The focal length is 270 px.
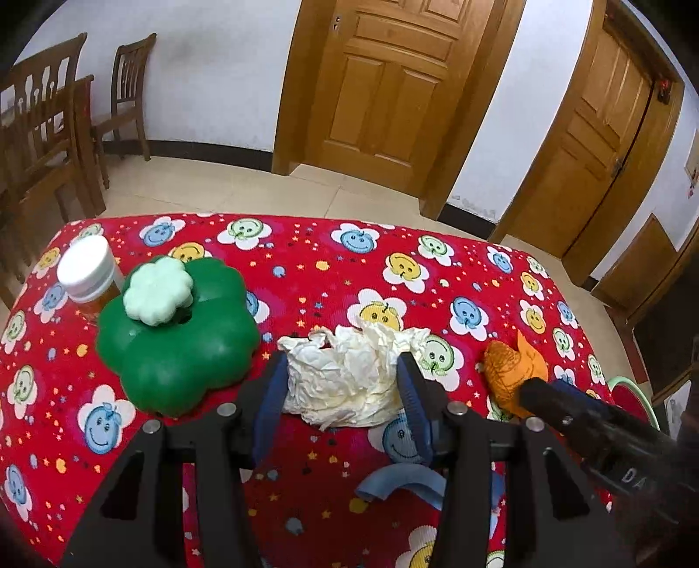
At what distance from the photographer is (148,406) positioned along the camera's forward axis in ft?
0.293

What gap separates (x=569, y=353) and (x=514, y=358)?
4.86 inches

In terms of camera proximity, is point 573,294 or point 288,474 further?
point 573,294

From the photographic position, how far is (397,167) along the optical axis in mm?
1452

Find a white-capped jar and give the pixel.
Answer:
[90, 273]

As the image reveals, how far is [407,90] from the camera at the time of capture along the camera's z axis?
1.115m

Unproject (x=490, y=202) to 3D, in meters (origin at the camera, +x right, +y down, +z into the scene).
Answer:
(0.798, -0.482, 1.284)

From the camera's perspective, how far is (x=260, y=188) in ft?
4.220

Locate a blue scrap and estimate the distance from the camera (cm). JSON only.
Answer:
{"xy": [402, 483], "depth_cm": 8.9}

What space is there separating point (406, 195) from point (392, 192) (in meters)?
0.098

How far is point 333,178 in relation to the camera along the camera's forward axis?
4.946 ft

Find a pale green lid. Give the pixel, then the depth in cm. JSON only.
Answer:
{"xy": [158, 291], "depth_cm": 10.1}

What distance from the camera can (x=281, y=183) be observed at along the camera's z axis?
1351 mm

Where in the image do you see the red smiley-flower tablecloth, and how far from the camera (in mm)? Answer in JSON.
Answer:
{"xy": [315, 271], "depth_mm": 180}

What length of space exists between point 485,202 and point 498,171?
206mm

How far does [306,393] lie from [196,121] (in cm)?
173.7

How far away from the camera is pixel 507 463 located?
2.39 inches

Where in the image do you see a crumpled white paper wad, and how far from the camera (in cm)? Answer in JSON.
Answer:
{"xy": [350, 376], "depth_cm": 11.2}

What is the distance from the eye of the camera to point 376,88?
114.2 cm

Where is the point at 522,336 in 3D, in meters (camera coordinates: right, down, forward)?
(0.135, 0.036, 0.173)

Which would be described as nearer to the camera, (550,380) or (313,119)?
(550,380)

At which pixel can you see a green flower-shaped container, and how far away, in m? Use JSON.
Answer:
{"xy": [175, 345], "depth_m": 0.102}

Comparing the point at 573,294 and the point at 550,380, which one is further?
the point at 573,294
